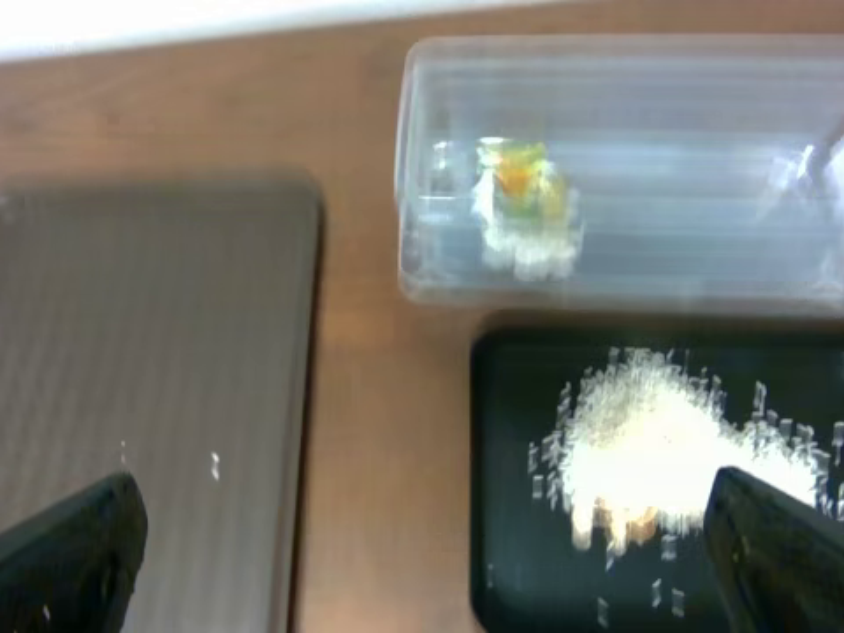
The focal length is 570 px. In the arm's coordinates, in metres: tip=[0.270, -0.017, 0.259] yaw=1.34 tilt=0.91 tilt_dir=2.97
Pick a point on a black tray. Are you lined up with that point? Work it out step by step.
Black tray: at (837, 375)
Spot straight below the gripper: (444, 584)
Gap right in the image ≈ 0.254 m
Gap up in the image ≈ 0.122 m
Image right, in the arm's axes = (cos(yaw), sin(yaw)) = (cos(1.34), sin(1.34)) = (0.229, 0.973)
Image up, in the arm's axes = (-sin(yaw), cos(yaw)) = (-0.973, 0.229)
Move = gap right × image right + gap up × image up = 0.254 × (0.229, 0.973) + 0.122 × (-0.973, 0.229) = (-0.061, 0.275) m
Goal = tip + move = (0.270, -0.017) + (-0.061, 0.275) = (0.209, 0.258) m
Length of the move = √((-0.061)² + 0.275²) = 0.282 m
Lined up (within 0.02 m)? 0.282 ≥ 0.02, so no
